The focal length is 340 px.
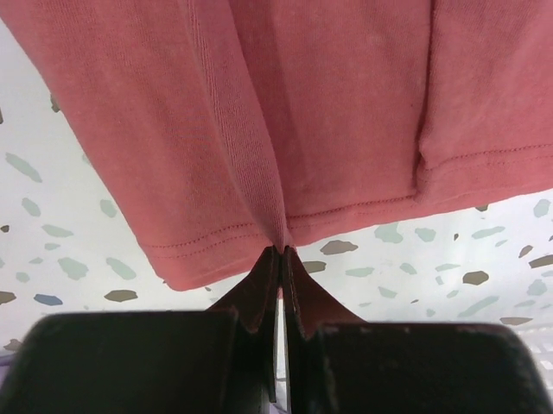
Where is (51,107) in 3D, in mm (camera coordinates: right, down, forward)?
(-90, -41, 130)

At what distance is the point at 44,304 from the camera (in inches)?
8.44

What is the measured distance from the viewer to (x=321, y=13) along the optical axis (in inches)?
4.47

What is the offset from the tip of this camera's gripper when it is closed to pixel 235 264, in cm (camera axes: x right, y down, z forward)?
(-2.4, 0.9, 2.9)

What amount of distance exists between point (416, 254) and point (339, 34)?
0.440ft

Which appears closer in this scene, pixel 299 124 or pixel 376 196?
pixel 299 124

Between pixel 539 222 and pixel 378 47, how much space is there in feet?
0.472

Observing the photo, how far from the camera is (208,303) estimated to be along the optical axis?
0.223 m

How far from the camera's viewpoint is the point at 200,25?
0.314ft

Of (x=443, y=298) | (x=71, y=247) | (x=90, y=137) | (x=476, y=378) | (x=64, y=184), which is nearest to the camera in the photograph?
(x=476, y=378)

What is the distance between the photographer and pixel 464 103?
135 mm

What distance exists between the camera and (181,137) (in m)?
0.137

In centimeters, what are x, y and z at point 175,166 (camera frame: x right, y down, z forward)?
(-4.6, -2.0, 14.4)

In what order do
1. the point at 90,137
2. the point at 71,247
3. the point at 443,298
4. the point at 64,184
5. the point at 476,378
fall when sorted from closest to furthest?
the point at 476,378, the point at 90,137, the point at 64,184, the point at 71,247, the point at 443,298

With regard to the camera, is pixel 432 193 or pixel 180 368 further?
pixel 432 193

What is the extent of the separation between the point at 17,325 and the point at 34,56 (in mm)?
199

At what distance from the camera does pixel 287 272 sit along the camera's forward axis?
11.0 centimetres

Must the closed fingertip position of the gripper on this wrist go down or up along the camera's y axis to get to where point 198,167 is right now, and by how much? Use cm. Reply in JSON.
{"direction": "up", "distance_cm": 3.7}

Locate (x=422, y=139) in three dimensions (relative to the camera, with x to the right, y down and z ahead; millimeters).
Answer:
(59, -31, 142)

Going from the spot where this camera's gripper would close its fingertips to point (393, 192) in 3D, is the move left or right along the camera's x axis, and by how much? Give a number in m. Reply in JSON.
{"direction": "right", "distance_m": 0.055}

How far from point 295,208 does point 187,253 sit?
0.192 ft

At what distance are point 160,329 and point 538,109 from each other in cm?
17.1

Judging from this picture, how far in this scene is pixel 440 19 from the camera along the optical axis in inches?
4.55

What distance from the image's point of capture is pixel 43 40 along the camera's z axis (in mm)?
111

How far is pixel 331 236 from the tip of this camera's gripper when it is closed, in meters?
0.042

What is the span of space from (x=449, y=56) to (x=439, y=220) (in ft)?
0.293
